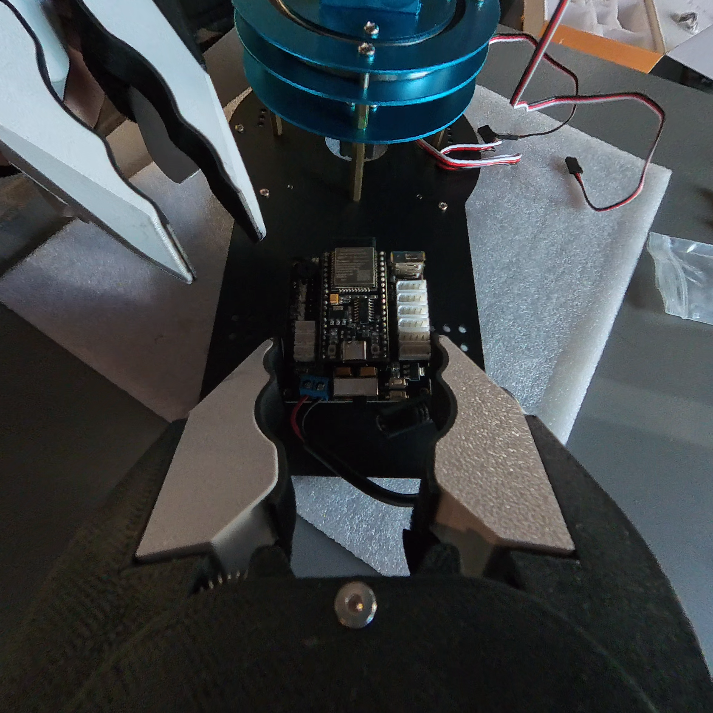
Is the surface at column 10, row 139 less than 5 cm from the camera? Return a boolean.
False
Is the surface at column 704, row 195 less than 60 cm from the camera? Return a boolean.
True
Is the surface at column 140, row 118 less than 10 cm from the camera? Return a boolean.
False
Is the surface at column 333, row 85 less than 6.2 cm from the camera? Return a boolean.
False
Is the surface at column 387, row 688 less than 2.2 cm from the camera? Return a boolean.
False
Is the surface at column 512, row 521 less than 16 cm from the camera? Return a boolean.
True
